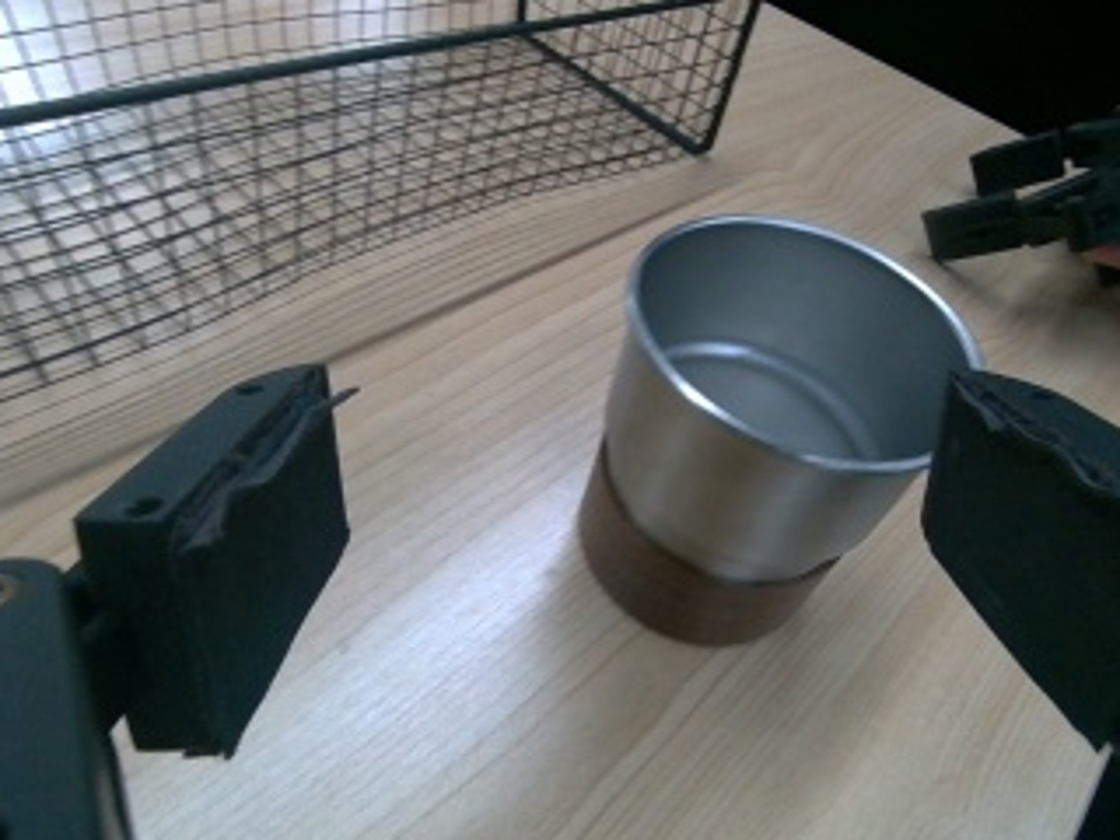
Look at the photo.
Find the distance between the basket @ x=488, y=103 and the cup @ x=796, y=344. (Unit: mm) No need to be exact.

About 230 mm.

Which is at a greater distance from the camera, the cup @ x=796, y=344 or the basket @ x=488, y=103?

The basket.

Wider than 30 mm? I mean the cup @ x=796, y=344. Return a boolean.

True

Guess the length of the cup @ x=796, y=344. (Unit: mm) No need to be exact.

About 110 mm.

